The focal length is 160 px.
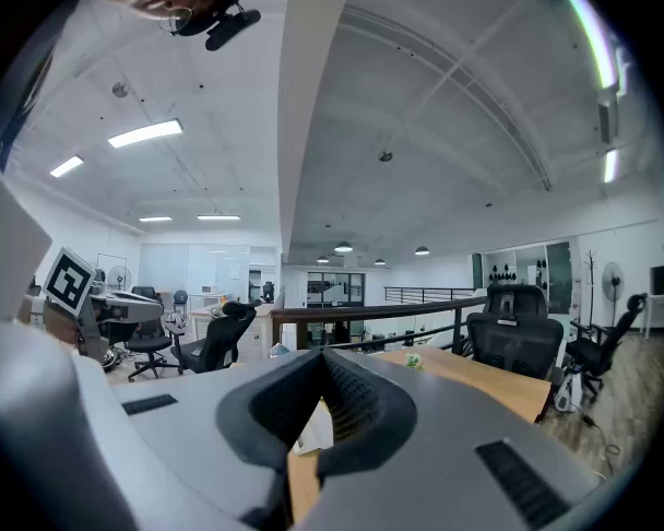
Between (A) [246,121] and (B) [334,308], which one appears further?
(A) [246,121]

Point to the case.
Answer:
(317, 427)

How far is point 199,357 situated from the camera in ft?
3.256

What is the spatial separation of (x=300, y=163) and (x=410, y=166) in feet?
8.798

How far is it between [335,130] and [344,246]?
109.69 inches

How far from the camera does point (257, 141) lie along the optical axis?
2.174m

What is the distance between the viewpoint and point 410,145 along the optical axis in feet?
7.672

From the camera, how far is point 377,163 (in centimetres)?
283.7

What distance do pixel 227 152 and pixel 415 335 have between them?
373.1 centimetres

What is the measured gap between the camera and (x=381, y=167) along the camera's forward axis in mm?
2931

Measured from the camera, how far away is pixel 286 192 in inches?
64.17

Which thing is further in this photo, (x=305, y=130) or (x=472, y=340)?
(x=305, y=130)

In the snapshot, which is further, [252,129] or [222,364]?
[252,129]

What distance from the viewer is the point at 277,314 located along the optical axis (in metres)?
0.842

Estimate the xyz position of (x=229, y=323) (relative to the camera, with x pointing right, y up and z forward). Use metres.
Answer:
(-0.775, -0.445, 1.092)

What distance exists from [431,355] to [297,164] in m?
1.644

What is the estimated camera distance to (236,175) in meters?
2.916

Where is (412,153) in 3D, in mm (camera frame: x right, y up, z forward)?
(1462, 2028, 2501)
